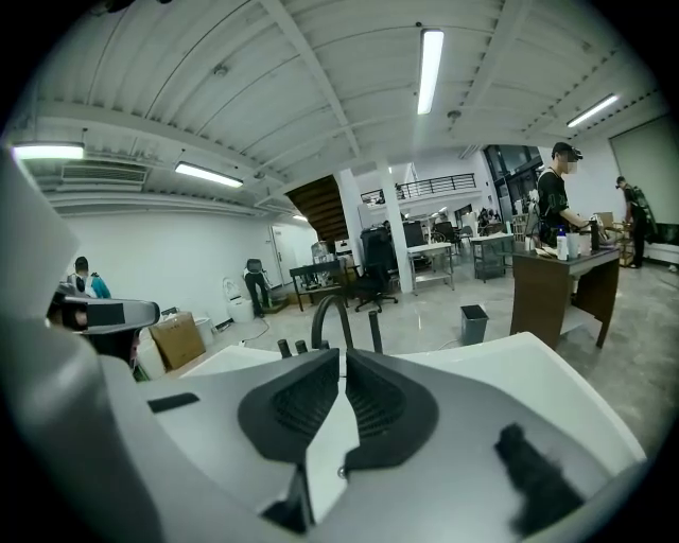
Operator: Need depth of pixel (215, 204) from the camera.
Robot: Maybe 2.812 metres.
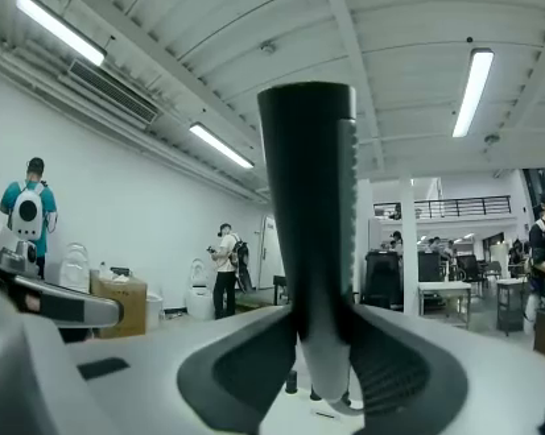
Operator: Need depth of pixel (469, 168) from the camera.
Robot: Maybe 2.241 metres.
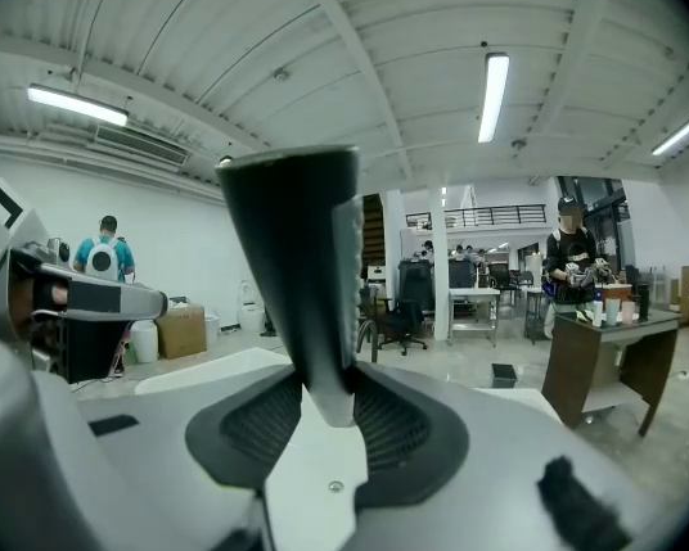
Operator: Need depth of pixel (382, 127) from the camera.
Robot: Maybe 2.176 metres.
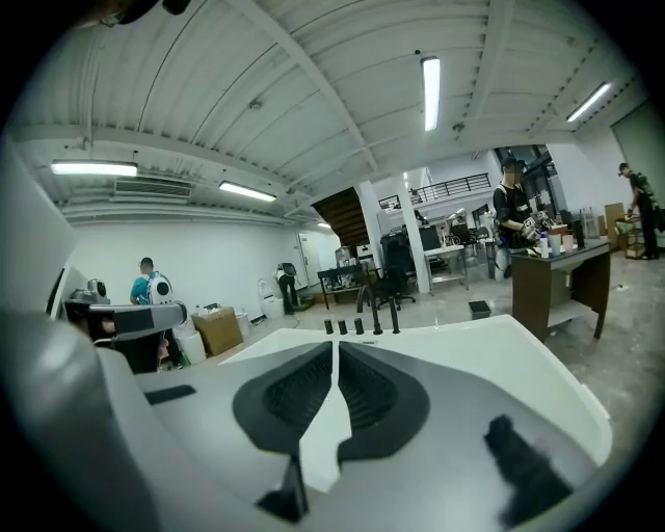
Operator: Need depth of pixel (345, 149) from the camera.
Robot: Maybe 2.497 metres.
